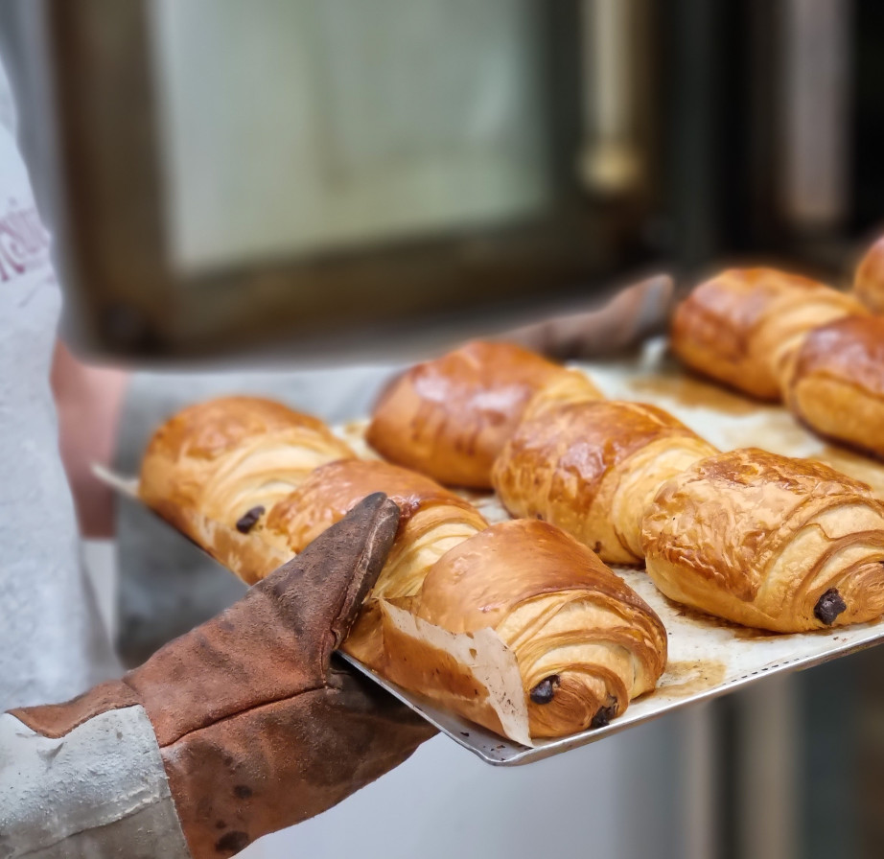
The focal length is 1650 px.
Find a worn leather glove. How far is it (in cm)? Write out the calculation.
Location: (603, 324)
Opposite edges: (498, 337), (672, 301)
Apparent span = √((672 - 498)² + (337 - 301)²) = 178 px
True span ≈ 13.0 cm
Depth = focal length · true span / apparent span = 1650 · 13.0 / 178 = 120.5 cm
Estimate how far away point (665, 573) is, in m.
0.863
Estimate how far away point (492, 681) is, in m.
0.764
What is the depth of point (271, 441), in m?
0.994
